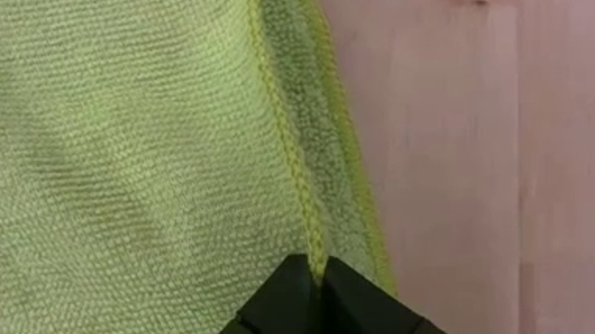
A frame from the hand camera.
lens-to-point at column 324, row 164 distance	13.1 centimeters
larger camera distance the point at column 169, row 22 or the point at column 472, row 71	the point at column 472, row 71
sensor-to-point at column 378, row 35 distance	14.7 centimeters
farther from viewpoint the point at column 171, row 166 vs the point at column 497, row 255	the point at column 497, row 255
real distance the point at column 169, row 22 to the point at column 497, row 255	11.3 centimeters
camera depth of the point at column 397, row 94	14.7 centimeters
